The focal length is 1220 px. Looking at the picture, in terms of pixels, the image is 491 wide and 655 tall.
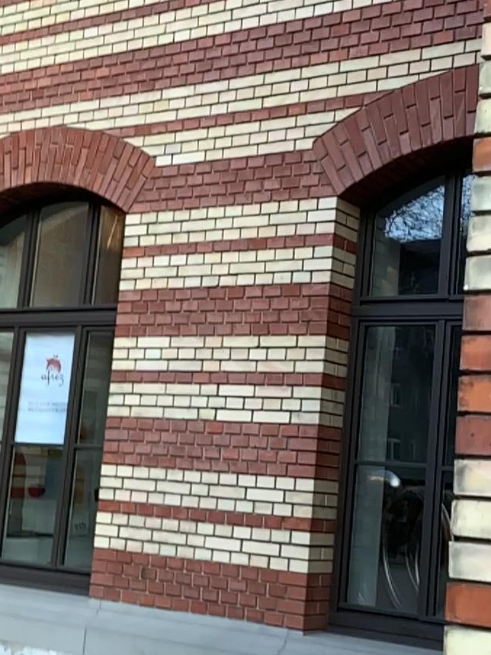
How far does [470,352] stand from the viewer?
2.07 meters

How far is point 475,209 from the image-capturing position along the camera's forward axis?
2096 millimetres

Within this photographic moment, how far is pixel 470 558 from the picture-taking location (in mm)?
2007

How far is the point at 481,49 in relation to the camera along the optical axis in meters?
2.18
